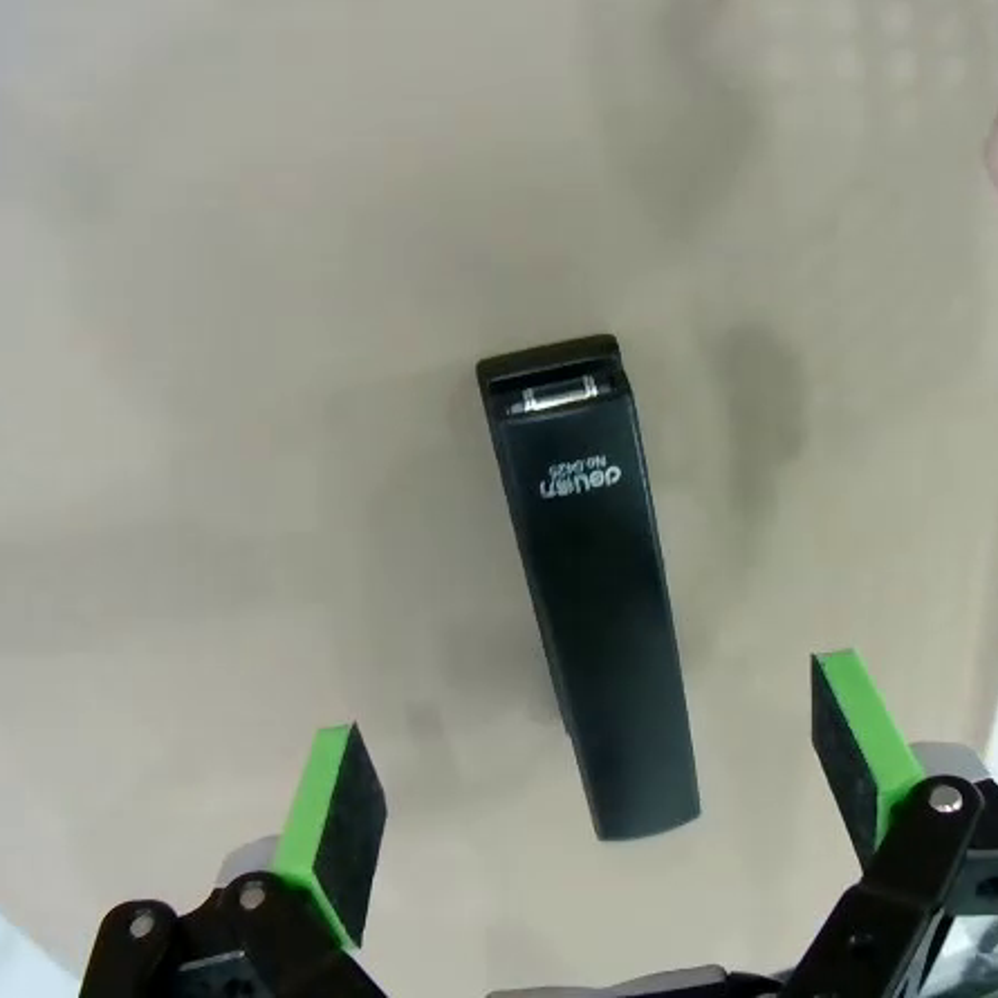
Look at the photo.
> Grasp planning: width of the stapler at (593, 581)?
Approximately 0.028 m
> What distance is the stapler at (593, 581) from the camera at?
Approximately 0.165 m
